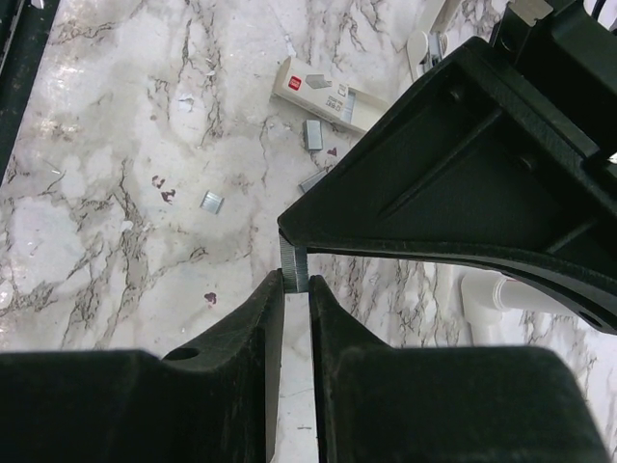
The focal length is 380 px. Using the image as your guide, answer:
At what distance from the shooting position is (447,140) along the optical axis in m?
0.121

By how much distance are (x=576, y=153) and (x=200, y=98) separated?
244 mm

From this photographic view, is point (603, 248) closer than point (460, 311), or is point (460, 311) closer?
point (603, 248)

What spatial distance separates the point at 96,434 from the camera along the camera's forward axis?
3.0 centimetres

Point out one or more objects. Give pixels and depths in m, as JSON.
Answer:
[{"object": "small white oblong box", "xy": [318, 90], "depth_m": 0.289}, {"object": "staples", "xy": [295, 267], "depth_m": 0.142}, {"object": "white stapler", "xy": [421, 46], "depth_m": 0.343}]

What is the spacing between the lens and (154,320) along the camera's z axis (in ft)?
0.856

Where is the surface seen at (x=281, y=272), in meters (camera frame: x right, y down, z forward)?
(-0.011, 0.015, 0.146)

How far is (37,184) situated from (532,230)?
26.8 centimetres

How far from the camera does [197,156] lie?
273mm

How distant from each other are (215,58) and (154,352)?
21.6cm

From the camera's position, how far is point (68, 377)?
0.107 feet

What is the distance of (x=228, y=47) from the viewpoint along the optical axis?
0.282 meters

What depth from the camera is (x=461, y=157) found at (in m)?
0.117

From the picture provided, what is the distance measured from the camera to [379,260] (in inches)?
13.26

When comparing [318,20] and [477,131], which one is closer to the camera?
[477,131]

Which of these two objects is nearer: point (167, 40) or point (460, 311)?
point (167, 40)

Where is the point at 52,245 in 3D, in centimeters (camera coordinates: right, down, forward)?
(-16.4, 0.7, 23.6)

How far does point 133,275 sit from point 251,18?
210 mm
